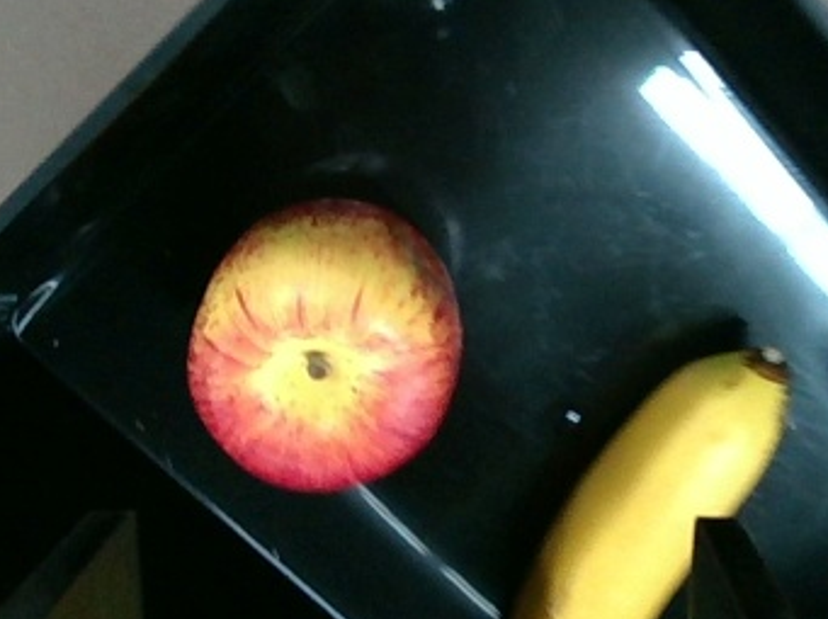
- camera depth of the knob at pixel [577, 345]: Not found
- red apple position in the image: [329, 343]
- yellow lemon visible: No
